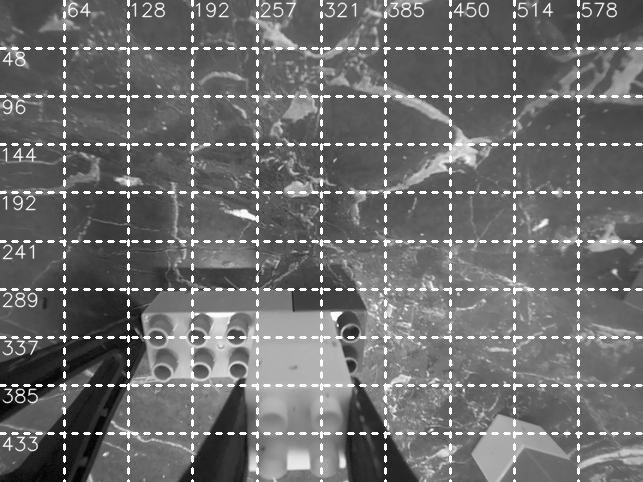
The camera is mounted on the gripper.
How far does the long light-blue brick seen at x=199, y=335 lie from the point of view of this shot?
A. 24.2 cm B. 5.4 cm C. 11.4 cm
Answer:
C
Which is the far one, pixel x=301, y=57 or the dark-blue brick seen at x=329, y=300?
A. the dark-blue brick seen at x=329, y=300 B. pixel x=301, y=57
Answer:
A
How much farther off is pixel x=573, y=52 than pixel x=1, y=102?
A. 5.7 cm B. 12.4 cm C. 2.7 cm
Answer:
C
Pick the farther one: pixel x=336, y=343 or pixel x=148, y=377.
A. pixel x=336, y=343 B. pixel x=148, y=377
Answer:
B
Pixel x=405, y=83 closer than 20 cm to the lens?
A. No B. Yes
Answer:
B
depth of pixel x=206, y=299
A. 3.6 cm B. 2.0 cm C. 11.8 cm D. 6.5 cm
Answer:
C
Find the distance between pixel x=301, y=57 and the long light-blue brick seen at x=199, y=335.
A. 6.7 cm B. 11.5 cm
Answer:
B
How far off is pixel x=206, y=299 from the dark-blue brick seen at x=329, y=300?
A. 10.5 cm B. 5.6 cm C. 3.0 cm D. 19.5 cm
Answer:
B
